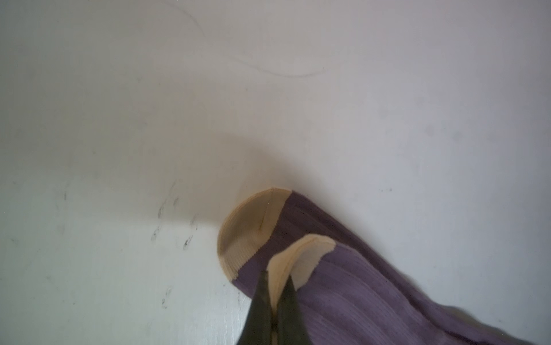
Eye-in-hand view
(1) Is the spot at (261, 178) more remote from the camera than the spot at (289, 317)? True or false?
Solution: True
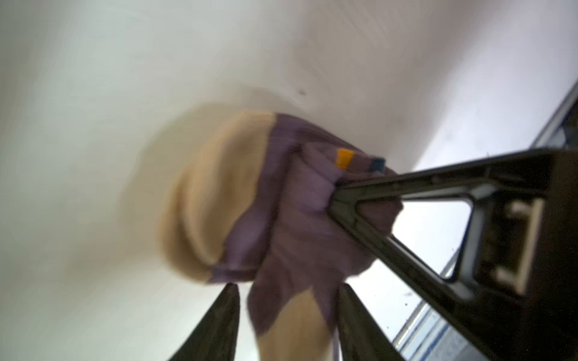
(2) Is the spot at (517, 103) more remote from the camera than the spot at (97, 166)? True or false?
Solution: True
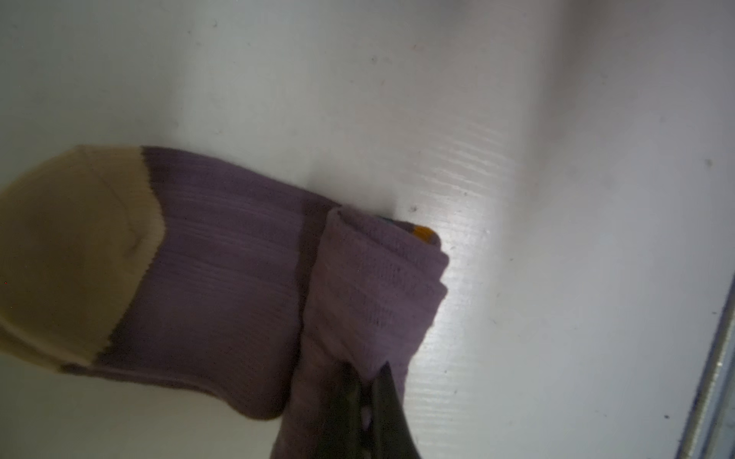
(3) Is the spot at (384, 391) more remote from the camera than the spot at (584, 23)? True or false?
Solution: False
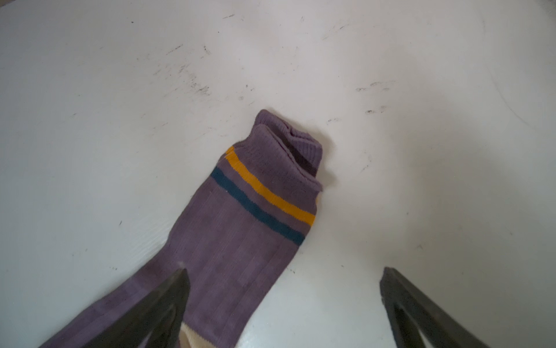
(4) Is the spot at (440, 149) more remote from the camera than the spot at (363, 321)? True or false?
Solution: True
